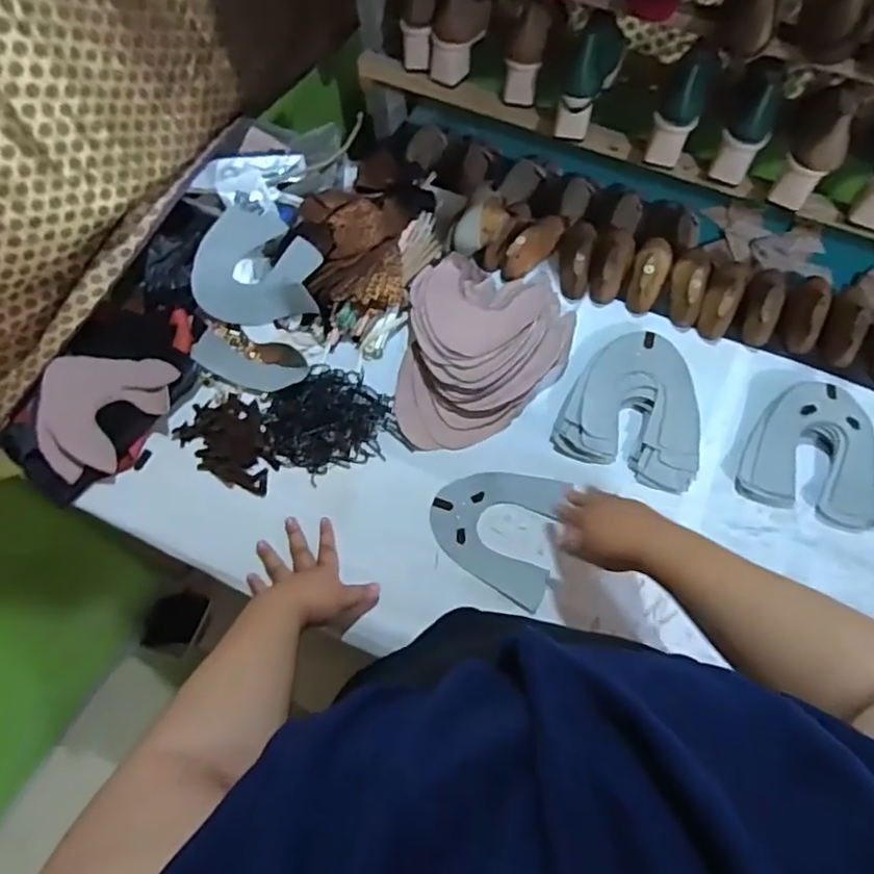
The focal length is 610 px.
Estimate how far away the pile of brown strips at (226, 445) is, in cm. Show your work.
Edge pixels: (173, 431), (267, 483)
Real size ~ 14.2 cm
Size in the image = sqrt((267 - 173)**2 + (483 - 431)**2) = 107 px
Depth = focal length * real size / size in the image = 610 * 14.2 / 107 = 81.0 cm
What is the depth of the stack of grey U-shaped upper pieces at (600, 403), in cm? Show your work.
Edge pixels: (646, 331), (647, 487)
Real size ~ 20.5 cm
Size in the image = sqrt((647 - 646)**2 + (487 - 331)**2) = 156 px
Depth = focal length * real size / size in the image = 610 * 20.5 / 156 = 80.2 cm
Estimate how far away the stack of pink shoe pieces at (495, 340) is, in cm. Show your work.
Edge pixels: (456, 253), (456, 450)
Real size ~ 27.0 cm
Size in the image = 450 - 253 = 197 px
Depth = focal length * real size / size in the image = 610 * 27.0 / 197 = 83.6 cm
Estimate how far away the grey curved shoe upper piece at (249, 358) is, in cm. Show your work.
Edge pixels: (194, 343), (305, 378)
Real size ~ 16.1 cm
Size in the image = sqrt((305 - 194)**2 + (378 - 343)**2) = 116 px
Depth = focal length * real size / size in the image = 610 * 16.1 / 116 = 84.7 cm
